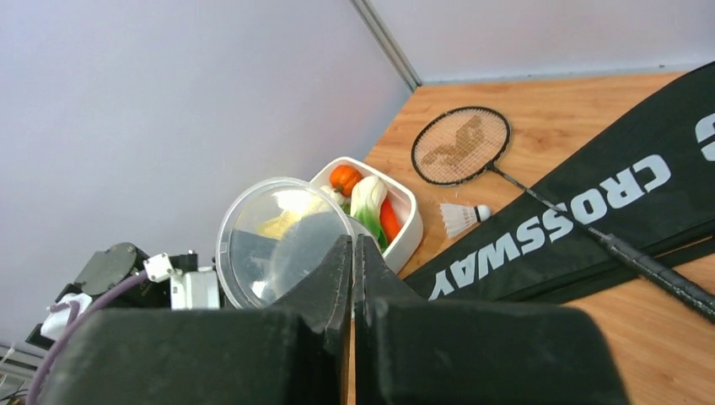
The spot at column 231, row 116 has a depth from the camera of 0.790 m.
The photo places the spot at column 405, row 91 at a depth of 1.044 m.
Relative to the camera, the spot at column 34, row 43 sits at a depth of 0.591 m.
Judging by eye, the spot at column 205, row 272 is 0.303 m from the camera.
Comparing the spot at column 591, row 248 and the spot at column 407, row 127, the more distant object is the spot at column 407, row 127.
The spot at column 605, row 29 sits 0.593 m from the camera.
